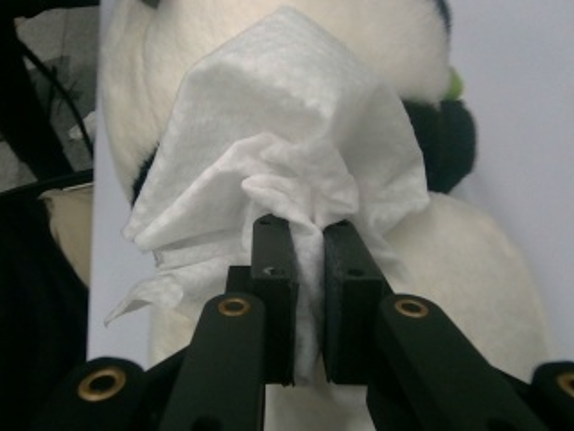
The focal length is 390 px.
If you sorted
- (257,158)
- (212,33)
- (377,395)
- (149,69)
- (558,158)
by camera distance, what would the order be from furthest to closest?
(558,158) → (149,69) → (212,33) → (257,158) → (377,395)

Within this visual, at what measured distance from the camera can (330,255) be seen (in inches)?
3.44

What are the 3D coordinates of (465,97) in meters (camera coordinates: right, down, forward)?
(0.117, -0.078, 0.265)

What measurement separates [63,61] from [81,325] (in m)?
1.362

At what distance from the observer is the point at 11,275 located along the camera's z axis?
12.19 inches

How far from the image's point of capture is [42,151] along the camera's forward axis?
0.496 meters

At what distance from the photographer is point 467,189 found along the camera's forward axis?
0.766 feet

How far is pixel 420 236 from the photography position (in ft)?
0.454

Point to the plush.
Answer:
[472, 261]

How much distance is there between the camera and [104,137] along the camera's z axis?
276mm

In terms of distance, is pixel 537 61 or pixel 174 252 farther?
pixel 537 61

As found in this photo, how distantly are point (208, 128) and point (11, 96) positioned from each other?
1.440 feet

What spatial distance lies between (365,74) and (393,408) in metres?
0.073

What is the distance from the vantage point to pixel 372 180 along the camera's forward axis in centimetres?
11.9

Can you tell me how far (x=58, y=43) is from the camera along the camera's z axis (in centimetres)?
139.1

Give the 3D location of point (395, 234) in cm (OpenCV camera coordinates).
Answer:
(3.6, 0.6, 13.1)

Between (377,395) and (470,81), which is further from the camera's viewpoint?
(470,81)

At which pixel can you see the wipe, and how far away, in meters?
(284, 115), 0.094 meters

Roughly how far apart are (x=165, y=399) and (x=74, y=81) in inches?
58.95
